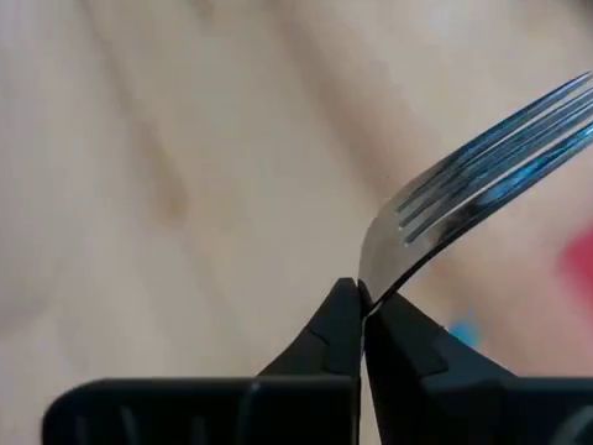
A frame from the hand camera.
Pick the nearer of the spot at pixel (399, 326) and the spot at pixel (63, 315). spot at pixel (399, 326)
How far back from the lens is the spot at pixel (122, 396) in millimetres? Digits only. 35
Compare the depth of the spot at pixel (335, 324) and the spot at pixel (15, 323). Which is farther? spot at pixel (15, 323)
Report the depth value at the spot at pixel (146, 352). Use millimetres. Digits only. 224
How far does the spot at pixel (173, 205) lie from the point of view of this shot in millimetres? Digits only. 254
